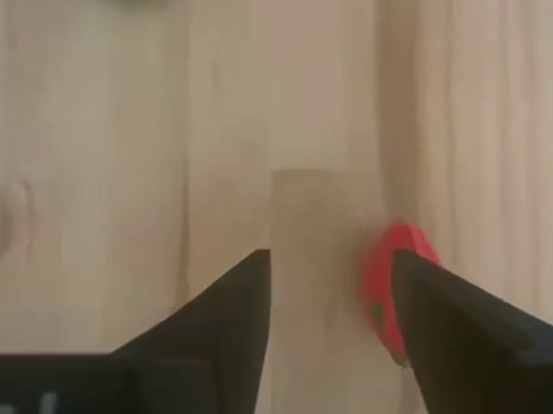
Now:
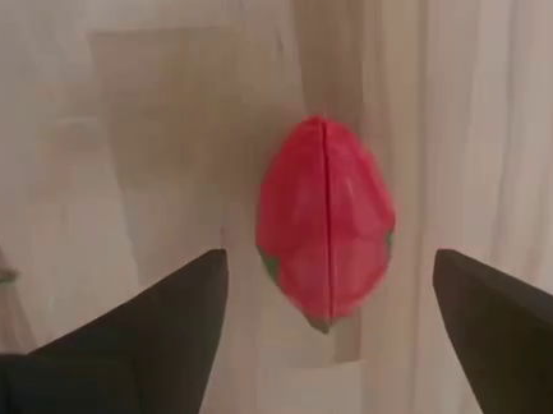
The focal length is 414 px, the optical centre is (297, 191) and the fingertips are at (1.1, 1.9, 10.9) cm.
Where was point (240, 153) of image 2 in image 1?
[349, 248]
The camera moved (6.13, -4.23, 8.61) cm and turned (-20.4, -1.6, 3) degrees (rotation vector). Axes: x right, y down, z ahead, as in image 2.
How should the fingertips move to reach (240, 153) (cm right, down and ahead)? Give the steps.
Match in image 1: (349, 248)
Lens distortion: small
With the camera's turn undone = (349, 248) rotated by (20.4, 1.6, -3) degrees = (361, 96)
Disparity in x = 361 - 240 = 121 px
Pixels from centre = 361 - 297 = 64 px
Depth = (focal length * move right - pixels from centre * move ahead) / disparity = (414 * 6.13 - 64 * 8.61) / 121 = (2537.82 - 551.04) / 121 = 1986.78 / 121 = 16.4 cm
Right of the camera = (x - centre x) * depth / focal length = (240 - 297) * 16.4 / 414 = -2.3 cm
Down from the camera = (y - centre y) * depth / focal length = (153 - 191) * 16.4 / 414 = -1.5 cm
Offset = (right, down, depth) - fingertips = (-2.3, -1.5, 16.4) - (1.1, 1.9, 10.9) = (-3.4, -3.4, 5.5) cm
Would the fingertips close on that exact spot? no
